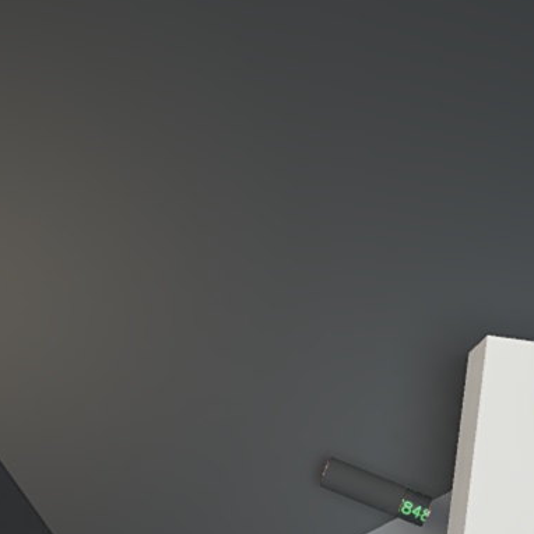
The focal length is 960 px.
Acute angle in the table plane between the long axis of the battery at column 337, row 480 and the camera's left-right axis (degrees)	23 deg
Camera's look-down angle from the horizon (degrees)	77 deg
